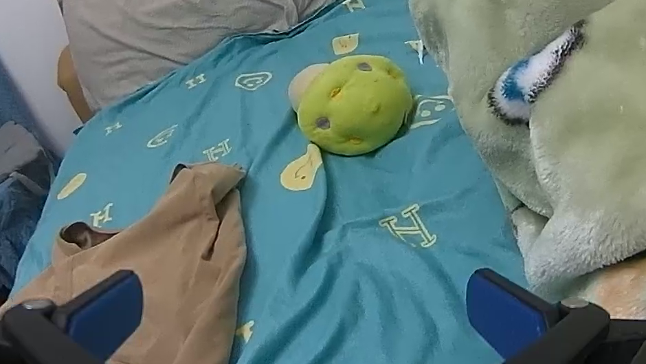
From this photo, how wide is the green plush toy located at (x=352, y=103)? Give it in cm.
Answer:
Just about 13.5 centimeters.
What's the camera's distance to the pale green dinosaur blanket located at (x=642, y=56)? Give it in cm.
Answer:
20.5 centimeters from the camera.
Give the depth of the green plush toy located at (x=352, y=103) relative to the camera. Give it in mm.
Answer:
That's 560 millimeters.
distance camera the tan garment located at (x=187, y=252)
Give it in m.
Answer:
The depth is 0.478 meters.
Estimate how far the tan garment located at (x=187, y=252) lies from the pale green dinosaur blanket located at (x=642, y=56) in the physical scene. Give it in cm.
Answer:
Somewhere around 41.3 centimeters.
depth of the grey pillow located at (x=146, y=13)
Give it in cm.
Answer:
Somewhere near 106.2 centimeters.
